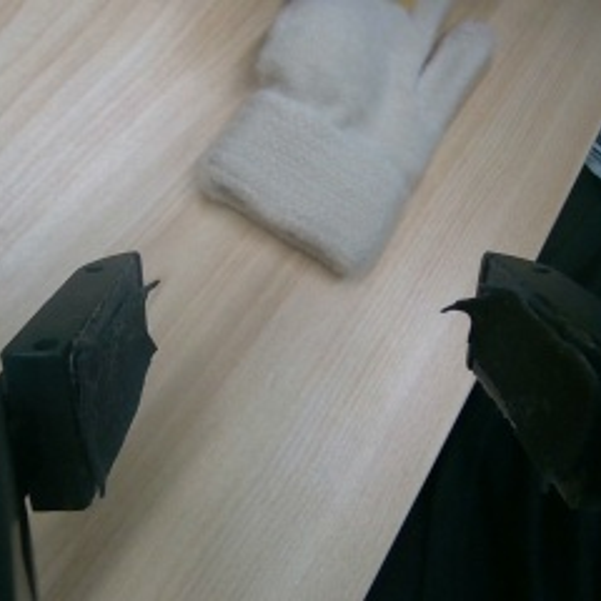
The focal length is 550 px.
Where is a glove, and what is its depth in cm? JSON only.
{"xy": [314, 161], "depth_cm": 22.3}
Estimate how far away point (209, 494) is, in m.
0.187
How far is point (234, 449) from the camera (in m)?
0.193
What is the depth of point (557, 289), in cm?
9.1
